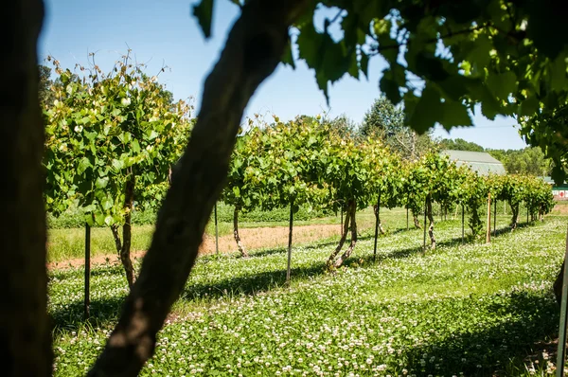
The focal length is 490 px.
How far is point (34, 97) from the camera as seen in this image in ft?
2.80

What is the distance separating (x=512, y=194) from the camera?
30969 mm

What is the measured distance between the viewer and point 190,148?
1057mm

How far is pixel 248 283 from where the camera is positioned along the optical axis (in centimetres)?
1177

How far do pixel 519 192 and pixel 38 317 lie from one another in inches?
1356

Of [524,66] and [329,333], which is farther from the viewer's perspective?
[329,333]

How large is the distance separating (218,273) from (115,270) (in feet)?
12.9

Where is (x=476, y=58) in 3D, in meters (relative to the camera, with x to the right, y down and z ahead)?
(0.73, -0.49, 1.84)

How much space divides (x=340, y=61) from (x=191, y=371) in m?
4.81

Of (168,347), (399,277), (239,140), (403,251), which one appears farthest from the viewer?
(403,251)

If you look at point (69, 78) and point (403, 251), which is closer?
point (69, 78)

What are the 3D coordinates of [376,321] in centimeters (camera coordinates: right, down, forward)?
(149, 215, 789)

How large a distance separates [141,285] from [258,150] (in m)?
12.0

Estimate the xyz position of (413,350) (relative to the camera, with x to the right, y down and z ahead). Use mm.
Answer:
(1633, 2051, 6156)

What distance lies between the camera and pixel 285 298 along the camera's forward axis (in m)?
9.65

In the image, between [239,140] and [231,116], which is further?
[239,140]

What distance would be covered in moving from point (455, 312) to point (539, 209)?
37.3m

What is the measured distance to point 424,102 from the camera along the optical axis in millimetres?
1555

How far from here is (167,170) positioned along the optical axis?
8.24 metres

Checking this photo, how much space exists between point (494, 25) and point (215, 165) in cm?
113

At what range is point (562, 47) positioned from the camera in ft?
3.74

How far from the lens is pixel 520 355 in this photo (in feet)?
19.2

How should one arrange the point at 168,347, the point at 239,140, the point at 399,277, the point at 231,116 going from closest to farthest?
1. the point at 231,116
2. the point at 168,347
3. the point at 239,140
4. the point at 399,277
